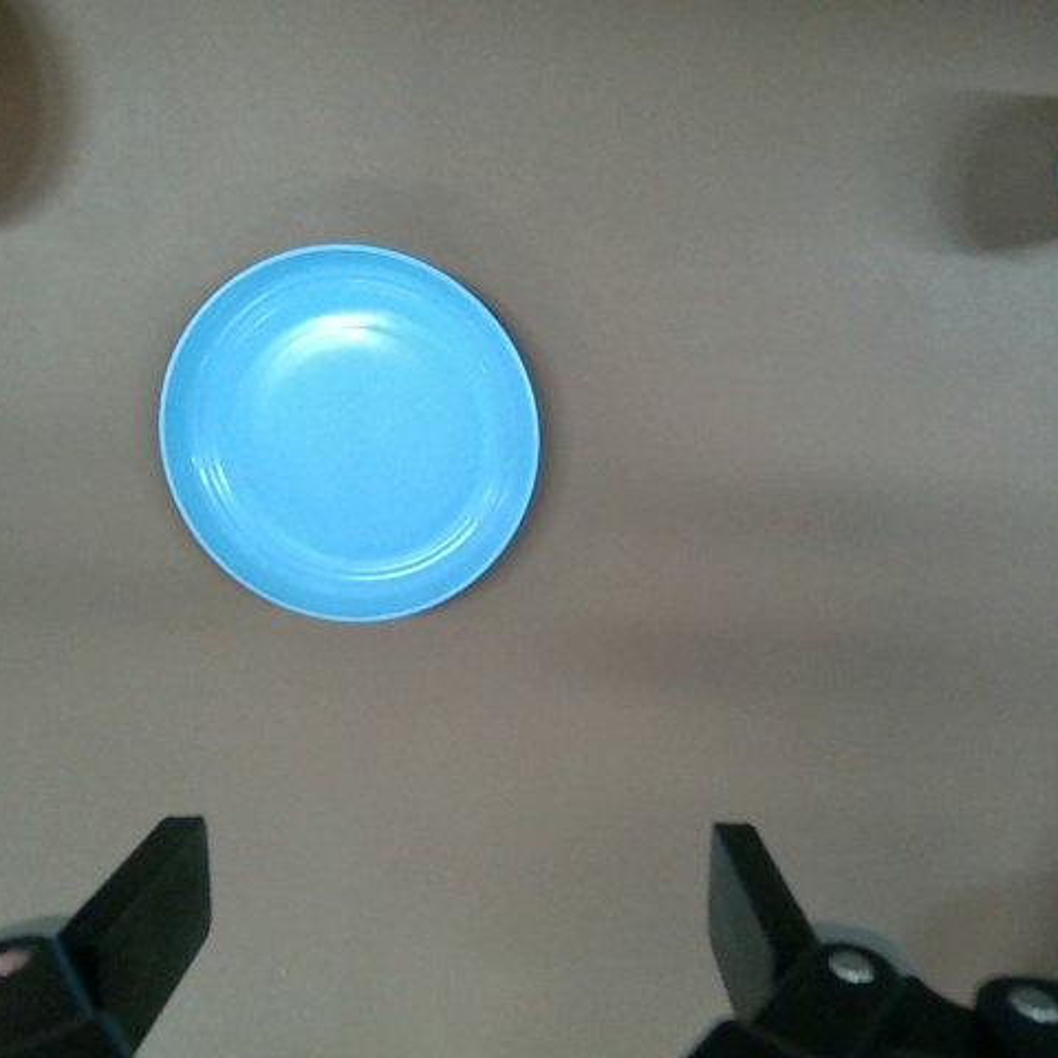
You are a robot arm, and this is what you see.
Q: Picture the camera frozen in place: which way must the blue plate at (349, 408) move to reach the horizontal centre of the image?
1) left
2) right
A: 2) right
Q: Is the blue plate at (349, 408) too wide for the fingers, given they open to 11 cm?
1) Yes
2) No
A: 1) Yes
